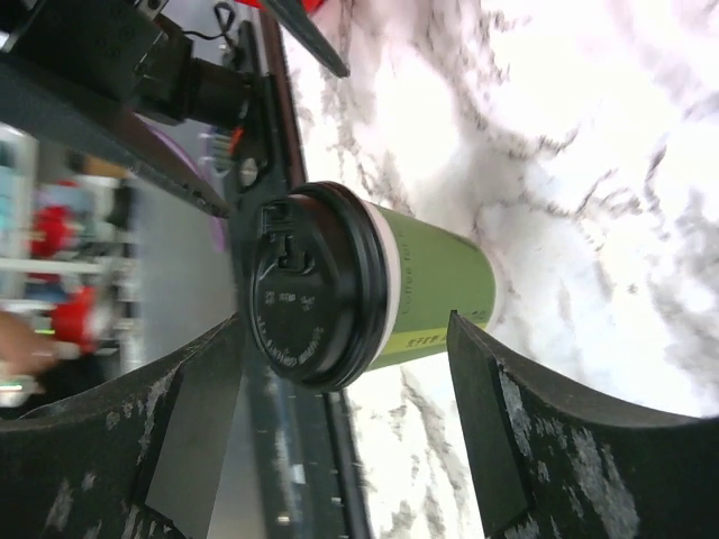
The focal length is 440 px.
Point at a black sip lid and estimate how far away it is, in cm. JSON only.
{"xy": [318, 281], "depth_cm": 16.1}
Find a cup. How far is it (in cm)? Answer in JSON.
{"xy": [357, 283], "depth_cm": 15.8}
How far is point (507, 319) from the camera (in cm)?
24.2
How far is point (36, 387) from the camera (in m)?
0.845
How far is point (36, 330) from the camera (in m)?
0.928
